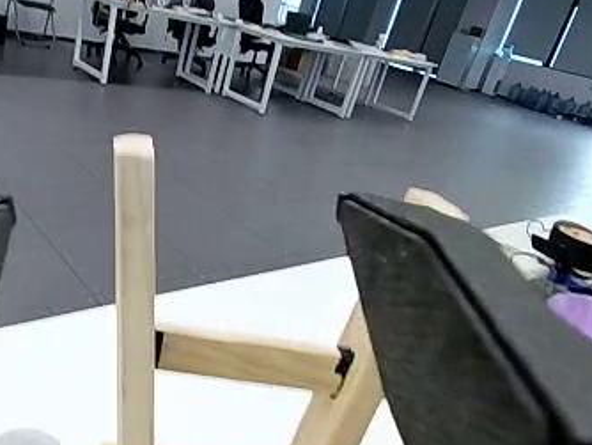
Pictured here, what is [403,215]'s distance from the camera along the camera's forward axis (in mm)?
79

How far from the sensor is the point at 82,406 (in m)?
0.392

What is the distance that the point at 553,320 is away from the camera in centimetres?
6.4

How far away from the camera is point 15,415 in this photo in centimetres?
36.4

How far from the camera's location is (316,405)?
0.283 m

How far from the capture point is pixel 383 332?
8.4 cm

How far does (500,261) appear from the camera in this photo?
0.235ft

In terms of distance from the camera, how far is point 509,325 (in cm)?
6.1

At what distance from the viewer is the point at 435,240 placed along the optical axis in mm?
72
